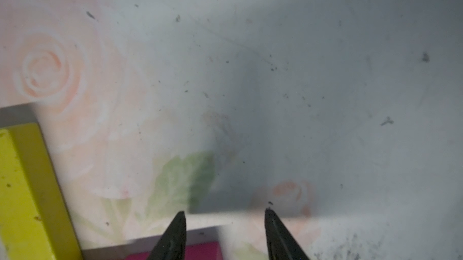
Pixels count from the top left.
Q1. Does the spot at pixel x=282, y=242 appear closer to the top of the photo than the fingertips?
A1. No.

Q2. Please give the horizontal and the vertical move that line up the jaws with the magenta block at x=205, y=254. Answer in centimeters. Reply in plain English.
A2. 0.9 cm to the left and 2.1 cm down, then it's aligned.

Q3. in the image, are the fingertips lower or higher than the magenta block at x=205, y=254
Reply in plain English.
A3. In the image, the fingertips appear higher than the magenta block at x=205, y=254.

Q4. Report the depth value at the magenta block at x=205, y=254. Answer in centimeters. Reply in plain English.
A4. Around 9.8 cm.

